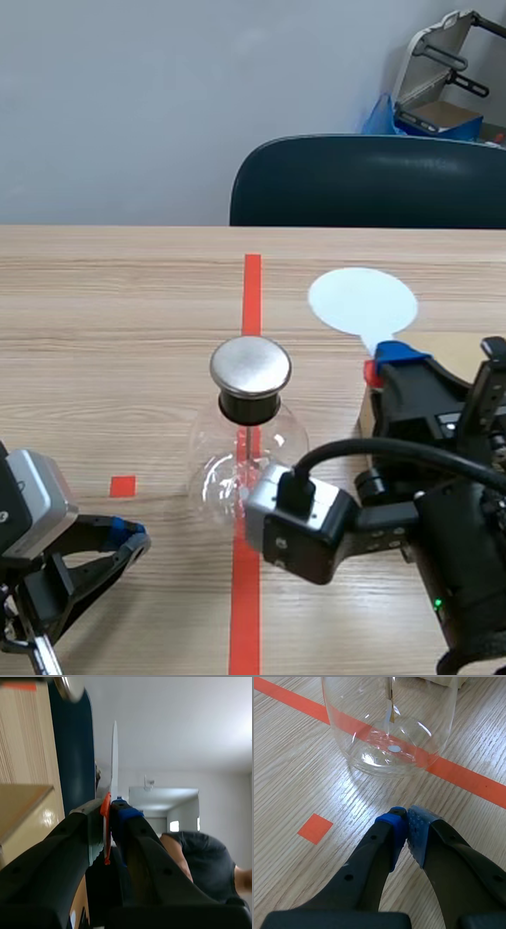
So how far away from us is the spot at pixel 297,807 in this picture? roughly 17.2 cm
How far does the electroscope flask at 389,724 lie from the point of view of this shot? roughly 20.6 cm
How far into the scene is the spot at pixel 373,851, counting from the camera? roughly 8.0 cm
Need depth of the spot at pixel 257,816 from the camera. roughly 17.2 cm
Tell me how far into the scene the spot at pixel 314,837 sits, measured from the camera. roughly 15.6 cm
